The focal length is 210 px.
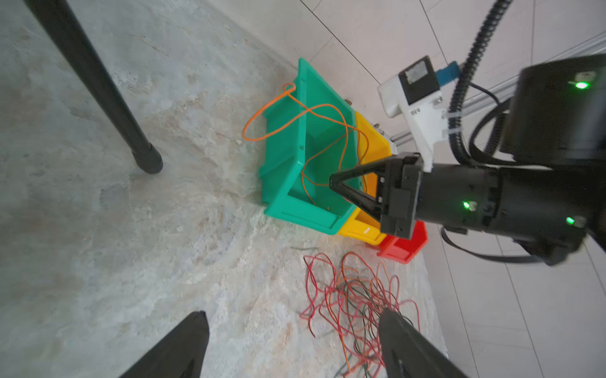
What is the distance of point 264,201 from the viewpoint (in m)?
0.26

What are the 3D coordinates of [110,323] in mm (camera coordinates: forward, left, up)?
(147, 129, -82)

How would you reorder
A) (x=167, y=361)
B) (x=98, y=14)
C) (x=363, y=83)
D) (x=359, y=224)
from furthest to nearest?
1. (x=363, y=83)
2. (x=359, y=224)
3. (x=98, y=14)
4. (x=167, y=361)

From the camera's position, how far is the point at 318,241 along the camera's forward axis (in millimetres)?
318

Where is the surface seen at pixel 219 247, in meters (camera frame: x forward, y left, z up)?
(0.214, 0.075, -0.047)

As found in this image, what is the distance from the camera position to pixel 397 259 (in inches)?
16.53

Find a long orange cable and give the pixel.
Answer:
(262,114)

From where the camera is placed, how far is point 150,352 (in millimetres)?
68

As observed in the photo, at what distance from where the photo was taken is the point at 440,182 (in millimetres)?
206

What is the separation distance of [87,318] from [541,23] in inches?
29.83

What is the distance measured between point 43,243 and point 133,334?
0.08m

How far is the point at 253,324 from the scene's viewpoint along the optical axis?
0.22 meters

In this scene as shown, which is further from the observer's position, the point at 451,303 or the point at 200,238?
the point at 451,303

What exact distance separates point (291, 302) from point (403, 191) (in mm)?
174

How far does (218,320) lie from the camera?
196 millimetres

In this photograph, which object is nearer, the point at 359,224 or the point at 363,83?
the point at 359,224

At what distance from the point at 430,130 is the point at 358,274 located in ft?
0.82

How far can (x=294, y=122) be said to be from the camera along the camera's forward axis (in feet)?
0.80
